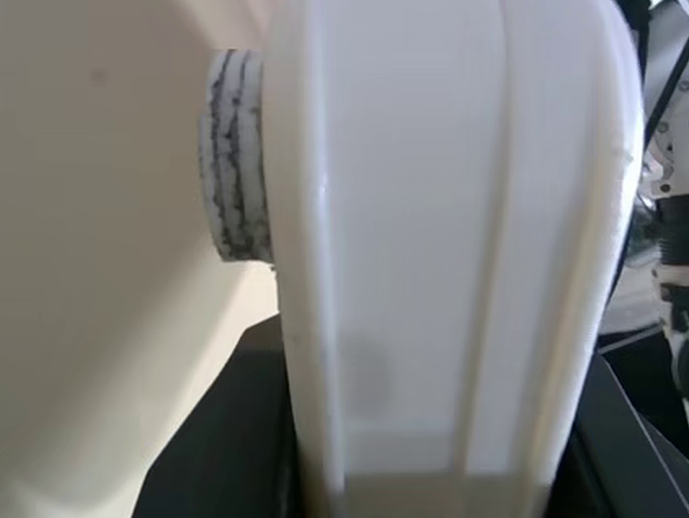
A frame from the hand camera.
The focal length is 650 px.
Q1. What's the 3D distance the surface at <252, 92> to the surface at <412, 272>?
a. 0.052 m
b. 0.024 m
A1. b.

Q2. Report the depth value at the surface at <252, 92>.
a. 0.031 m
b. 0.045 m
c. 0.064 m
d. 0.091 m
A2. c.

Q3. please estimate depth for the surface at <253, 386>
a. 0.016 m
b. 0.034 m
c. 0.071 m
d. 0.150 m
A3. c.

